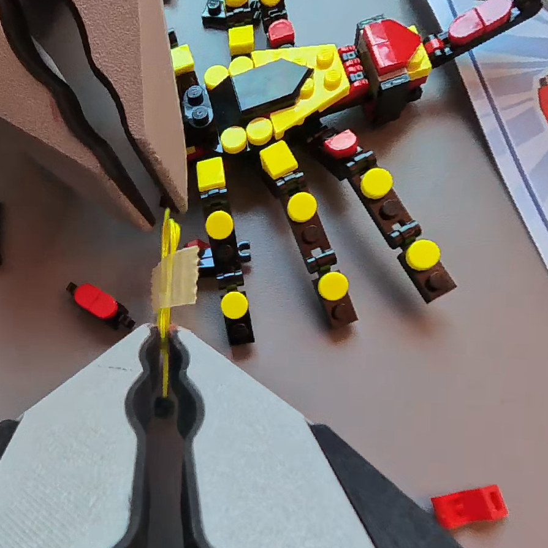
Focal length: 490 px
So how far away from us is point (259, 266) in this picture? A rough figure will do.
approx. 17 centimeters
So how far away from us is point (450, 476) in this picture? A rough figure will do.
approx. 14 centimeters
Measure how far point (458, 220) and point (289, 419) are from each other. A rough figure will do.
approx. 10 centimeters
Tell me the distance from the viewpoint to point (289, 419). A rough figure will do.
approx. 10 centimeters
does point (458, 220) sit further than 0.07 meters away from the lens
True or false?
true
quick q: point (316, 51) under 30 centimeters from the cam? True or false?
true
